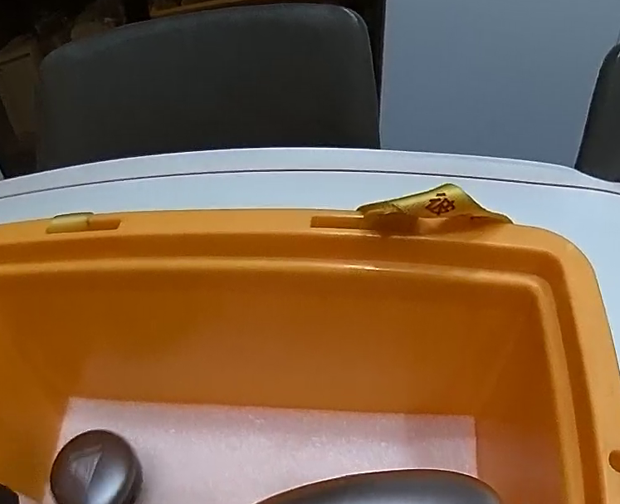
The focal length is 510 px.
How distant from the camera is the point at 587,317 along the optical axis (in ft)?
0.515

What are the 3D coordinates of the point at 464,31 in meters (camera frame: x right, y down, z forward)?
(0.226, -0.364, 0.741)

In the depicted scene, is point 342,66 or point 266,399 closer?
point 266,399

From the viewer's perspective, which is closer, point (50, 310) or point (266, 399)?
point (50, 310)

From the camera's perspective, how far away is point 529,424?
6.84 inches

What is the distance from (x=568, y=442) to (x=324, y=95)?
0.435 metres

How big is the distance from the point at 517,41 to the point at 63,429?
0.805 m

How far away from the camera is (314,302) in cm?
21.1

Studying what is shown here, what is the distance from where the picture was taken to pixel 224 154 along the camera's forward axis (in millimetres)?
492

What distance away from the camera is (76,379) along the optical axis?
27.9 cm

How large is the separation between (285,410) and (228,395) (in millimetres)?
34

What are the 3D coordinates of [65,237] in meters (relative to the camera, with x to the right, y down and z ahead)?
(-0.106, -0.012, 0.206)

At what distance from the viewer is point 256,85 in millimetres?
509

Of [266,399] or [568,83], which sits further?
[568,83]

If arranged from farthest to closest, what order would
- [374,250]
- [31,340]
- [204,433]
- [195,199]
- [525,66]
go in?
[525,66]
[195,199]
[204,433]
[31,340]
[374,250]

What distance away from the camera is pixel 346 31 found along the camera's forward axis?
0.480 metres

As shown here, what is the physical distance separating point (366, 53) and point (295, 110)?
0.092 m

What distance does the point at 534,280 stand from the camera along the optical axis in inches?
7.34

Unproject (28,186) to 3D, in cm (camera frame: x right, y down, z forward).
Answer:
(-30.8, -9.1, 50.6)

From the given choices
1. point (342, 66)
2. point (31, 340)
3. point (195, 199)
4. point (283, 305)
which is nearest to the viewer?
point (283, 305)

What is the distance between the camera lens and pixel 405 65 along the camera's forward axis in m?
0.789

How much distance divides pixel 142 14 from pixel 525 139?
73.3cm

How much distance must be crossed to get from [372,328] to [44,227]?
0.510ft
